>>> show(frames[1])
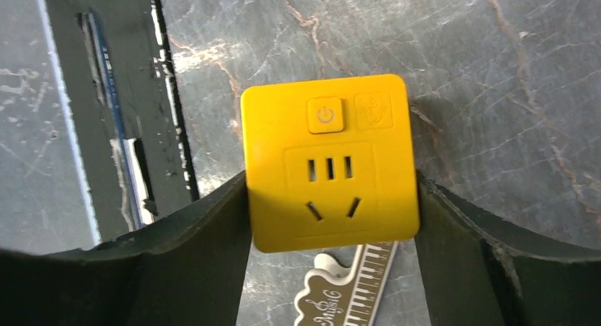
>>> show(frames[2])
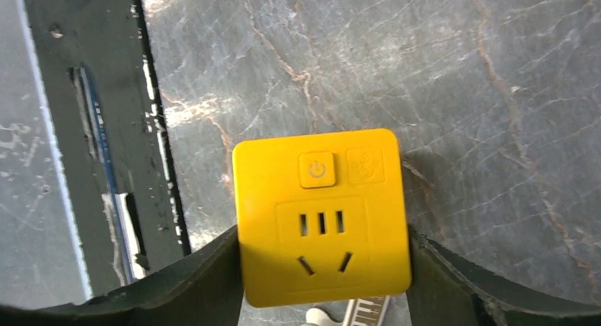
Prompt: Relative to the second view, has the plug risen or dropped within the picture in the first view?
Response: risen

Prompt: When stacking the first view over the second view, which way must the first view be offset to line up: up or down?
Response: down

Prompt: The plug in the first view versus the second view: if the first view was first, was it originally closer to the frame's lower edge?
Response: no

